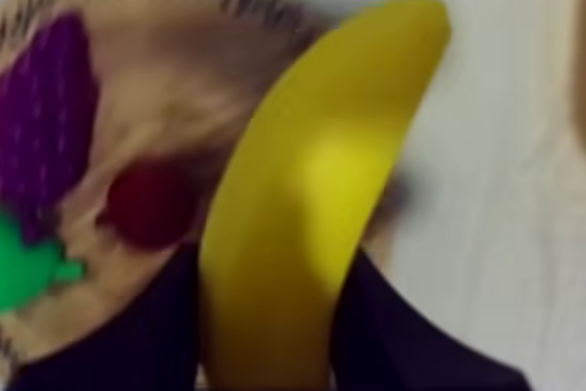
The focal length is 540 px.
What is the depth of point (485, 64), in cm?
29.4
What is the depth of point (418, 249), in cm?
30.1
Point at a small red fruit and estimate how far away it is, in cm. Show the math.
Position in the image: (151, 206)
Edge pixels: (134, 246), (168, 162)
Apparent size = sqrt((168 - 134)^2 + (246 - 162)^2) = 91 px
Real size: about 4.8 cm
Depth = focal length * real size / apparent size = 540 * 4.8 / 91 = 28.5 cm
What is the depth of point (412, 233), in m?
0.301
